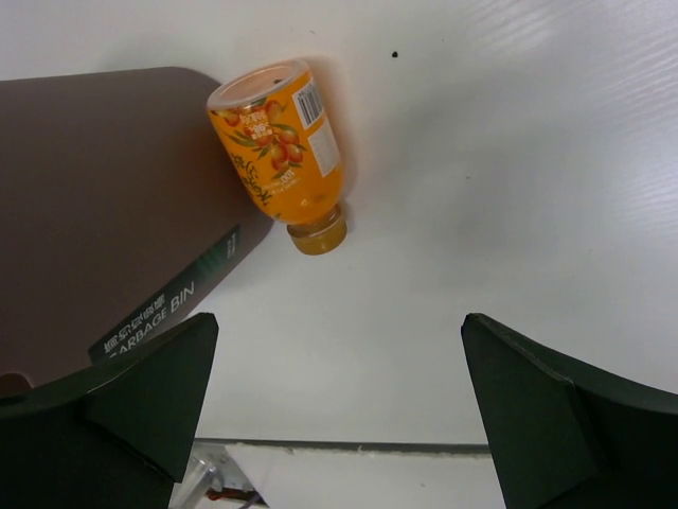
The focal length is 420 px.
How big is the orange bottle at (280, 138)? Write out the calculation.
True size: about 12.3 cm
Edge pixels: (250, 72), (331, 250)
Size in the image = sqrt((331 - 250)^2 + (250 - 72)^2) = 196 px
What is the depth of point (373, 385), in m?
0.393
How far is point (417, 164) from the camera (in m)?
0.267
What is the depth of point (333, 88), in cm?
26.4
